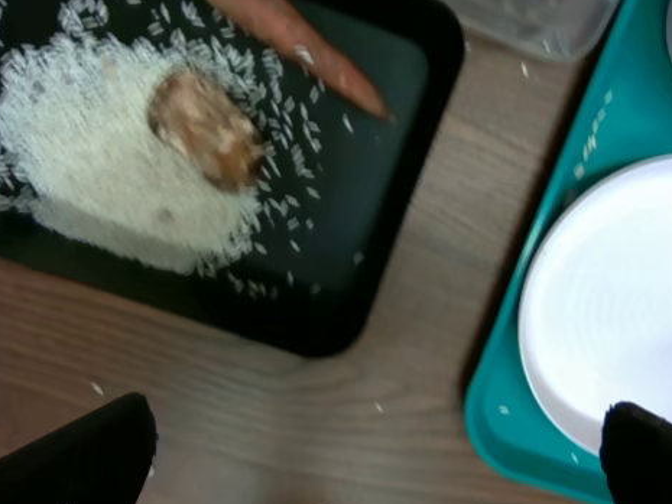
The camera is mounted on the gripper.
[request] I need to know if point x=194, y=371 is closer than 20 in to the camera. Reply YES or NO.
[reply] YES
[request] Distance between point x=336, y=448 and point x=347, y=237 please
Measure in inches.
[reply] They're about 5.3 in apart.
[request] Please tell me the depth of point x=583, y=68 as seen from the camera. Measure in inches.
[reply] About 10.1 in.
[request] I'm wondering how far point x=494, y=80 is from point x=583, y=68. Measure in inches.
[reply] I get 2.0 in.
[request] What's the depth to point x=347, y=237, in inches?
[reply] Close to 10.7 in.
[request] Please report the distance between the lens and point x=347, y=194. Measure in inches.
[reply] Roughly 10.6 in.
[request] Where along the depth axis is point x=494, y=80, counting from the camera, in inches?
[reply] Roughly 10.2 in.
